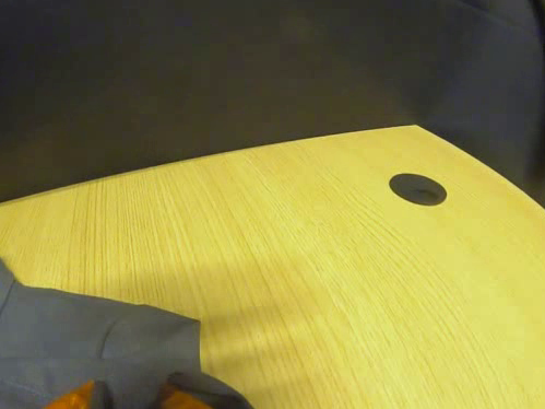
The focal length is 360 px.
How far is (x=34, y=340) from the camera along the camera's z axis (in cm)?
14.0

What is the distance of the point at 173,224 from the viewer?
0.255 metres

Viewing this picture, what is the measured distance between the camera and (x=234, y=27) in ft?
0.868

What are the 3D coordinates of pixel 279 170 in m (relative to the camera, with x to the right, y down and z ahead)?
(0.007, -0.036, 0.333)

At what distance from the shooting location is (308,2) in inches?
10.79

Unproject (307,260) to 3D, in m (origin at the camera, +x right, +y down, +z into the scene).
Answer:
(0.024, 0.039, 0.224)

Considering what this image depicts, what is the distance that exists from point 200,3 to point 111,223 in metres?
0.217

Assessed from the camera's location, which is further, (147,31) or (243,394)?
(147,31)

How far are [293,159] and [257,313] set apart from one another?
0.207m

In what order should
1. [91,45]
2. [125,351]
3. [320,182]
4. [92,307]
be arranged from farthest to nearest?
[320,182] → [91,45] → [92,307] → [125,351]

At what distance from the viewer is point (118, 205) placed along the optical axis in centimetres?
27.8

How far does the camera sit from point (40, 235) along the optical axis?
23.5cm

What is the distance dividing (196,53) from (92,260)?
0.681 feet

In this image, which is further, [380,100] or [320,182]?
[380,100]

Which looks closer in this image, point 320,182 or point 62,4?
point 62,4

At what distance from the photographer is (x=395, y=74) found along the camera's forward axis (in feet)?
1.248

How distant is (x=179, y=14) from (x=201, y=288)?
0.755 feet

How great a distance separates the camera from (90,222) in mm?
254

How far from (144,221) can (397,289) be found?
19.1 cm

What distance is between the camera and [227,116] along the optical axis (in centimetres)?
33.0

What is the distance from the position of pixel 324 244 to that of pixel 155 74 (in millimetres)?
199

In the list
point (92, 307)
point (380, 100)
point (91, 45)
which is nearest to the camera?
point (92, 307)

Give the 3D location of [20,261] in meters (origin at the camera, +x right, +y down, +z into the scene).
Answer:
(-0.184, 0.048, 0.207)
